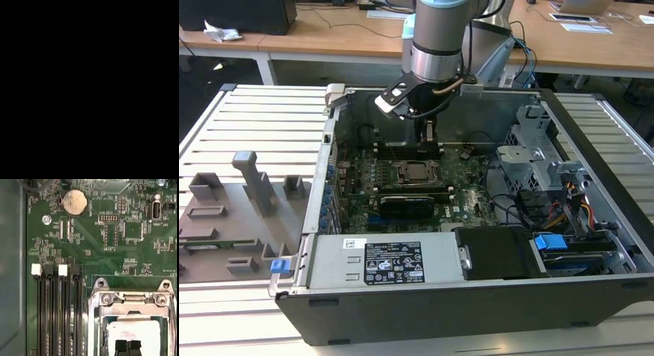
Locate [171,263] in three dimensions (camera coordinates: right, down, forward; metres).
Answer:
(0.071, -0.003, 0.188)

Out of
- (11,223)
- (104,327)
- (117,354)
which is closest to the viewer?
(117,354)

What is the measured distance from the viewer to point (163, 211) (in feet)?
0.605

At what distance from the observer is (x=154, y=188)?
0.185 metres

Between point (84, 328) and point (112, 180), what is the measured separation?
127 mm

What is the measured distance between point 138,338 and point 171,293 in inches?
1.82

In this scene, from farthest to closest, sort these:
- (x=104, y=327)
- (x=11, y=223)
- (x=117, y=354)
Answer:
1. (x=104, y=327)
2. (x=11, y=223)
3. (x=117, y=354)

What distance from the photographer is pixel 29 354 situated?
0.203 metres

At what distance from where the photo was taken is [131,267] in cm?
19.1

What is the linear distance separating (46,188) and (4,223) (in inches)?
2.03

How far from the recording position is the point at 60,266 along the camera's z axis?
177 millimetres

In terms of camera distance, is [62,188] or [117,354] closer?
[117,354]

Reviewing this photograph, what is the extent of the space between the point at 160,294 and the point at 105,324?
0.174 ft

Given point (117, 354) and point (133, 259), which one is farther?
point (133, 259)

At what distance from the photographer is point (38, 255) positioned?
0.196 meters

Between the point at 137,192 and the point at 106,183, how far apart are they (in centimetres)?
2.7

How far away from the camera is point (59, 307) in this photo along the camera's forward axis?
0.197 meters

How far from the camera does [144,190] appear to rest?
0.186 metres

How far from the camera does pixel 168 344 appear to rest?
192mm

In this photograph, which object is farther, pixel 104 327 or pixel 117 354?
pixel 104 327

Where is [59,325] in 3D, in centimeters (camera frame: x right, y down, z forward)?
(-2.4, 5.0, 19.8)

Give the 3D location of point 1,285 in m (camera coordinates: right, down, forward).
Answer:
(-0.057, 0.012, 0.159)

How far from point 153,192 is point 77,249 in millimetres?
80
